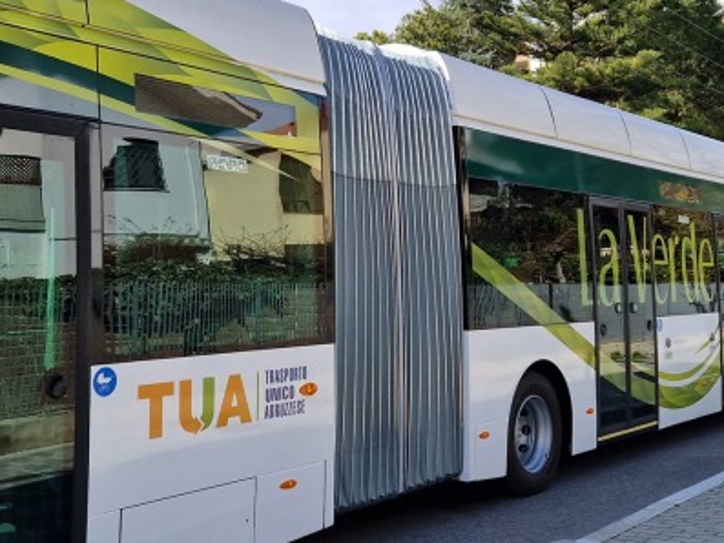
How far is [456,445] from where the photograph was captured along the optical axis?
7.79 meters

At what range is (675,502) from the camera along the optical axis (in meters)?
8.09

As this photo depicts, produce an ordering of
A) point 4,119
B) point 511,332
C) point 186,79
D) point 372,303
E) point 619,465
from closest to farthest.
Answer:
1. point 4,119
2. point 186,79
3. point 372,303
4. point 511,332
5. point 619,465

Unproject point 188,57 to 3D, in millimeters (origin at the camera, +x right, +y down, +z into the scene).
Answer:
(-944, -1172, 5584)

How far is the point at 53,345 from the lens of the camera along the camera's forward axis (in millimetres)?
4813

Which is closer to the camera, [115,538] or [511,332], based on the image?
[115,538]

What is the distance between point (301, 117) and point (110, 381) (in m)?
2.17

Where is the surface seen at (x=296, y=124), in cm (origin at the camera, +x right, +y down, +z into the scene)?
(-40, -91, 631)

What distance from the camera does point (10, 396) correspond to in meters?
4.61

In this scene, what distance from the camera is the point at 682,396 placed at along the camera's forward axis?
1121cm

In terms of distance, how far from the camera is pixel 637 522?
7.46 metres

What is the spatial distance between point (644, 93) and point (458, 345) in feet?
91.0

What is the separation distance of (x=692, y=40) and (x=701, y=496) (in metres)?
30.0

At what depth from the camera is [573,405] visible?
9209 mm

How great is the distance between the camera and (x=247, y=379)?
19.1 ft

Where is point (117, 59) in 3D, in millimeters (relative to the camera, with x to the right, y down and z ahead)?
(-1228, -1071, 5153)

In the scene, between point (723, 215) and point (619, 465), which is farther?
point (723, 215)

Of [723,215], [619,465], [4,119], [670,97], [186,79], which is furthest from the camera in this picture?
[670,97]

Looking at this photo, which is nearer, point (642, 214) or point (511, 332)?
point (511, 332)

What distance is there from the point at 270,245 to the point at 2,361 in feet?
6.15

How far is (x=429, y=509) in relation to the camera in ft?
27.8

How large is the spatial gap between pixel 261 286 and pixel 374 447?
62.7 inches

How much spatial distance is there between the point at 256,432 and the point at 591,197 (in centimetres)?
494
